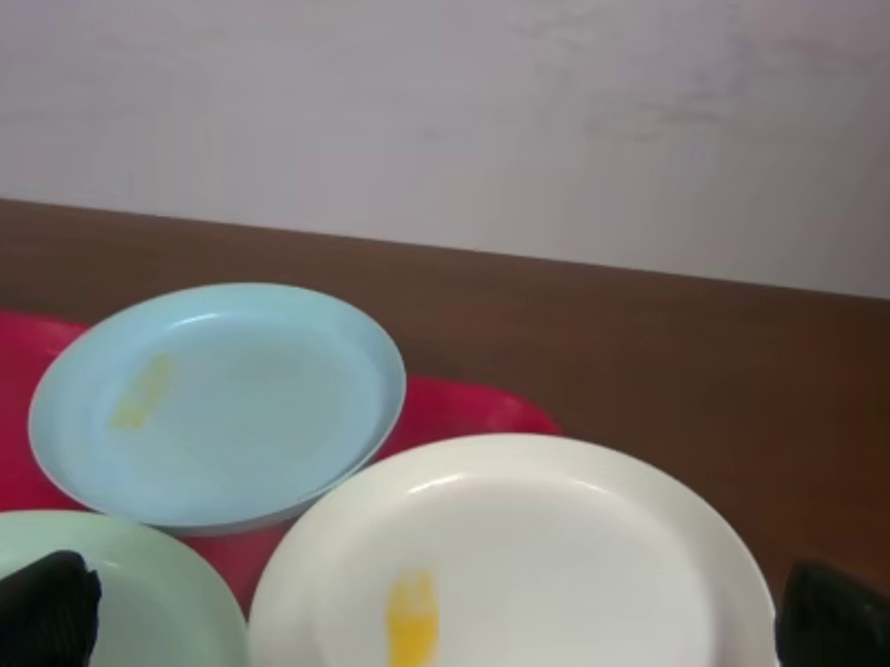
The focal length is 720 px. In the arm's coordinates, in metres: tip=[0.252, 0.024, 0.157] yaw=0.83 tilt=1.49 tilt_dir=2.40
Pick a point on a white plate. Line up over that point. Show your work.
White plate: pixel (511, 586)
Where the gripper would land: below the image
Error right in the image ≈ 0.039 m
Error up in the image ≈ 0.135 m
Image right, in the arm's axes = (cos(yaw), sin(yaw)) = (cos(0.83), sin(0.83)) = (0.675, 0.738)
Image up, in the arm's axes = (-sin(yaw), cos(yaw)) = (-0.738, 0.675)
Move = error right × image right + error up × image up = 0.039 × (0.675, 0.738) + 0.135 × (-0.738, 0.675) = (-0.073, 0.120) m
Target = tip + move = (0.252, 0.024) + (-0.073, 0.120) = (0.179, 0.144) m
Length of the move = √((-0.073)² + 0.120²) = 0.140 m
Lined up already (within 0.02 m)? 0.140 ≥ 0.02, so no
